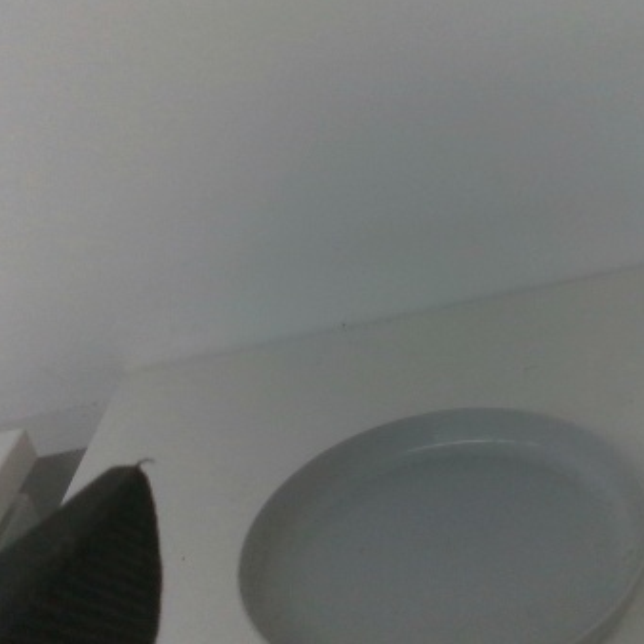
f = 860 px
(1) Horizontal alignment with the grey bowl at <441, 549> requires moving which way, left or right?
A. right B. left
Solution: A
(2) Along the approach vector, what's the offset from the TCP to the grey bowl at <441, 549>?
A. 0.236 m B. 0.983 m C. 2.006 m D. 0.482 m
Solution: A
